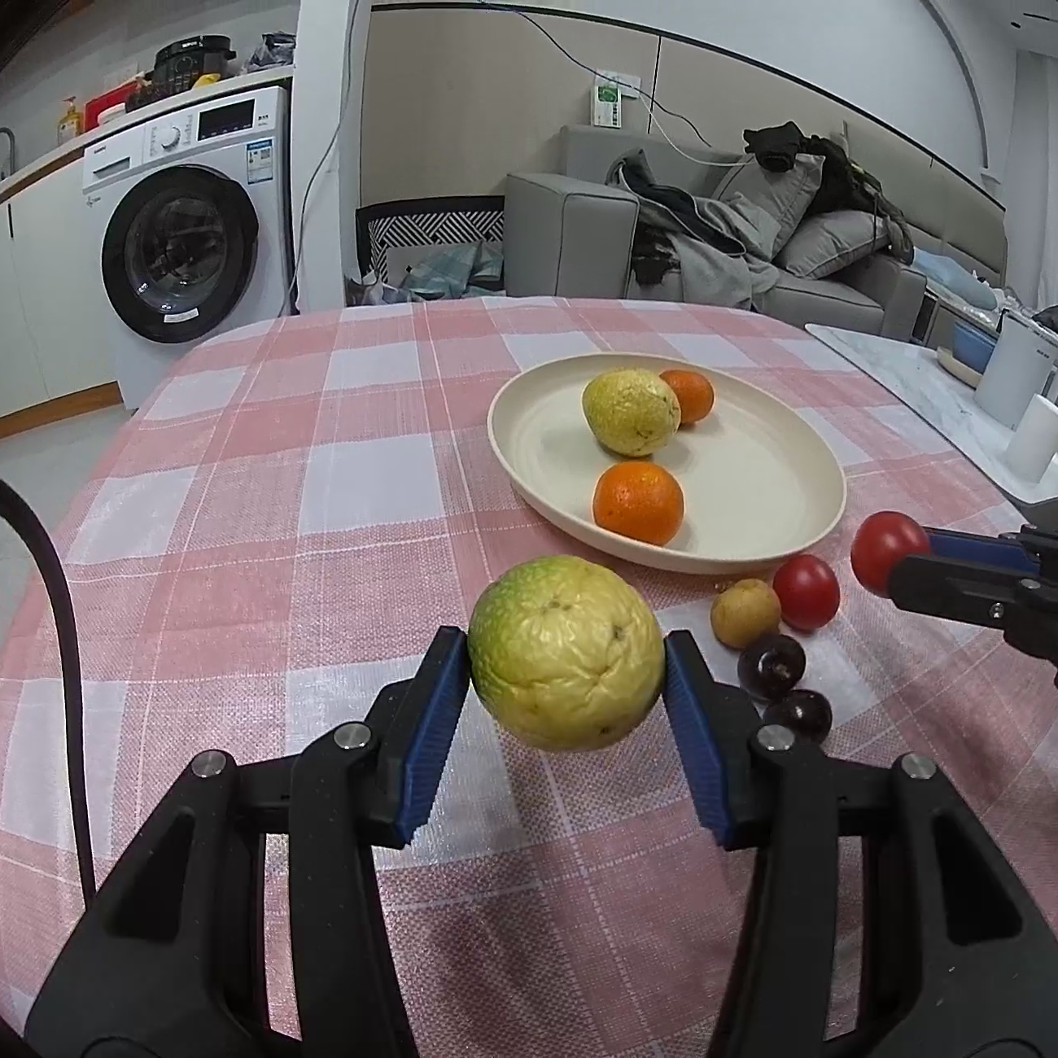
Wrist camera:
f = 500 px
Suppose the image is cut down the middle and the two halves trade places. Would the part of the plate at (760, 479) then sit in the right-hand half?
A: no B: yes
A
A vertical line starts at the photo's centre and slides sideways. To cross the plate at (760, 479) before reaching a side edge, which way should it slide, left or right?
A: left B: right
B
